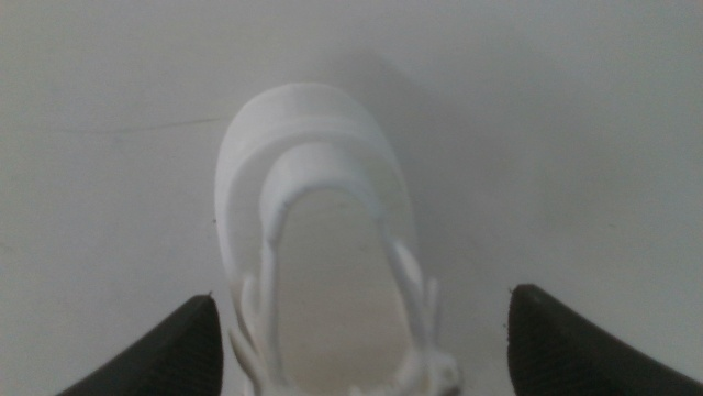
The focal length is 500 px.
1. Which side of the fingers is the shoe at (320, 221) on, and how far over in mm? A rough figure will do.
left: 13 millimetres
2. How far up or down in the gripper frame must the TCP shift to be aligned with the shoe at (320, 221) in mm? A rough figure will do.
up: 18 millimetres
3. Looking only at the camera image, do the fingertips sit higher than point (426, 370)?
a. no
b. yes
b
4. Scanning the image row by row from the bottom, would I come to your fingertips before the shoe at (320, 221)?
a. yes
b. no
a
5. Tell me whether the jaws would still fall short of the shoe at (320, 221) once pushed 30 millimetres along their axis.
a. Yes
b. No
b
